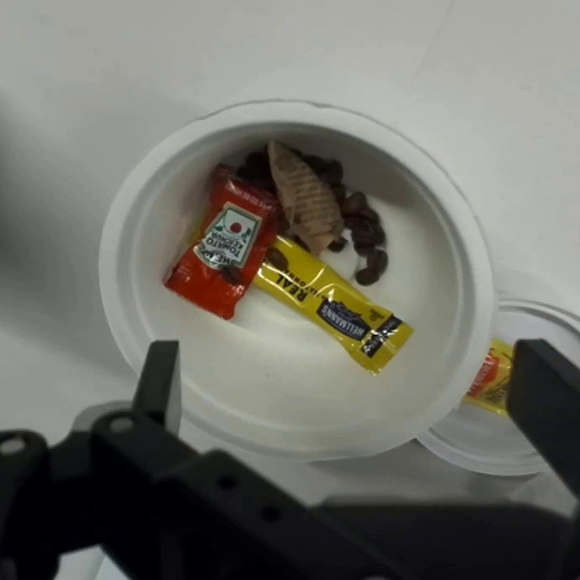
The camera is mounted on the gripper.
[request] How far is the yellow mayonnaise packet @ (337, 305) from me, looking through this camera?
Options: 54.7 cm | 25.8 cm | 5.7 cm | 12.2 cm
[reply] 25.8 cm
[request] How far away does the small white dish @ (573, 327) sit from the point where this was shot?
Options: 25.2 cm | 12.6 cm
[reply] 25.2 cm
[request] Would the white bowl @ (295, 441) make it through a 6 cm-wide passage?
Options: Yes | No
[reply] No
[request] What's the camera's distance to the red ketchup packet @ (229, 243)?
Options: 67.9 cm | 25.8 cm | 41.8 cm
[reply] 25.8 cm
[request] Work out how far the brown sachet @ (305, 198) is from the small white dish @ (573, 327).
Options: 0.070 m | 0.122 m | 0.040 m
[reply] 0.122 m
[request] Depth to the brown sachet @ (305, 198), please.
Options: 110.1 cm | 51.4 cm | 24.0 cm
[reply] 24.0 cm
